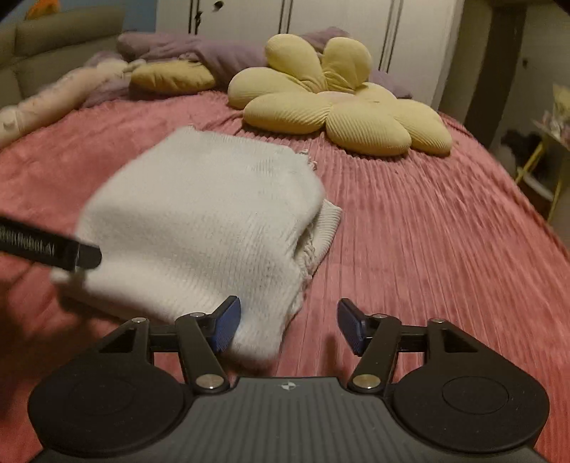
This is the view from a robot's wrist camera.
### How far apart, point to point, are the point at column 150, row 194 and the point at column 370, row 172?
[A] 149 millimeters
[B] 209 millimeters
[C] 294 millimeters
[C] 294 millimeters

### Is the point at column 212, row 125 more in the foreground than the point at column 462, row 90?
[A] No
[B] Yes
[B] Yes

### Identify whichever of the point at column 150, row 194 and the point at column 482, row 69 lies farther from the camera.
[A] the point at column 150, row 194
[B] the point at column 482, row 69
[B] the point at column 482, row 69

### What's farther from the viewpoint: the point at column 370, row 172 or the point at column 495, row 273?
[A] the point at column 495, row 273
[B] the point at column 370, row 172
[B] the point at column 370, row 172

